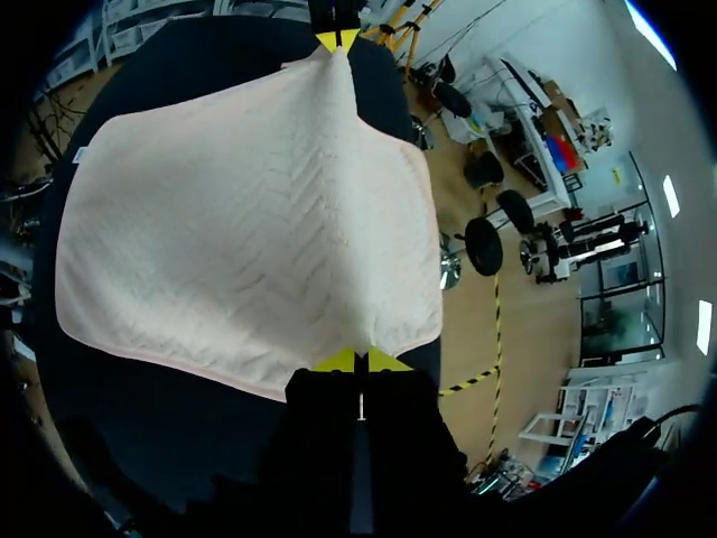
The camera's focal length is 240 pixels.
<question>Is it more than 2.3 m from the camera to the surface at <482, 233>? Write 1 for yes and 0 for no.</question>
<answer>0</answer>
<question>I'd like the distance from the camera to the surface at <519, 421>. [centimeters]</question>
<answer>161.5 cm</answer>
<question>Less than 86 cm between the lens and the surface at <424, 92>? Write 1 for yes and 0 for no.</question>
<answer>0</answer>
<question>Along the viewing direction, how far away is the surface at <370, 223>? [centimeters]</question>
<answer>32.0 cm</answer>
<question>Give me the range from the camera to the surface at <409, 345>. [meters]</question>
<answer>0.316 m</answer>
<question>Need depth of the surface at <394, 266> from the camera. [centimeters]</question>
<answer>32.7 cm</answer>
